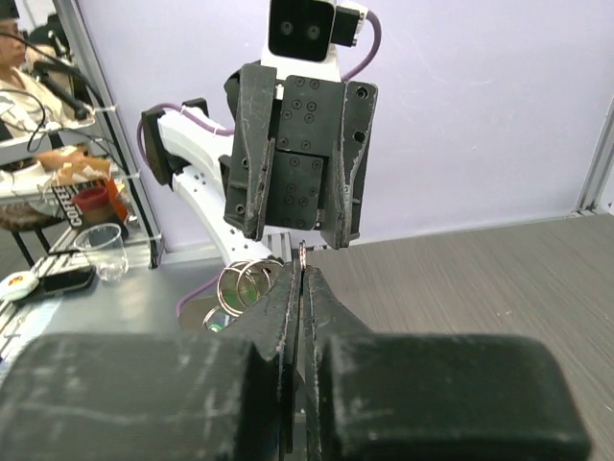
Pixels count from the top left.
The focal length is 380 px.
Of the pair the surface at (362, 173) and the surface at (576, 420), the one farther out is the surface at (362, 173).
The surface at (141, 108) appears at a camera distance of 683 millimetres.
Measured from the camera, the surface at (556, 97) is 750 millimetres away.
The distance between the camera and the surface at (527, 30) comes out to 677 millimetres.
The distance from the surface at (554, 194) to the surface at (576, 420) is 1019 millimetres.
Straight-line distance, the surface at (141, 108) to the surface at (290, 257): 403 millimetres.
